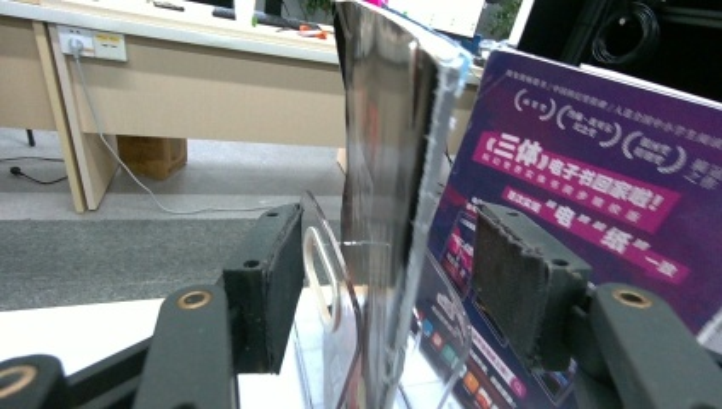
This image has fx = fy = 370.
more distant of the spot at (2, 208) / the spot at (48, 162)	The spot at (48, 162)
deeper of the spot at (232, 271) and the spot at (189, 103)	The spot at (189, 103)
the spot at (564, 130) compared to the spot at (705, 287), nearer	The spot at (705, 287)
sensor-to-spot at (193, 57) distance	1.24 metres
the spot at (193, 57) distance from the spot at (564, 130)	1.30 metres
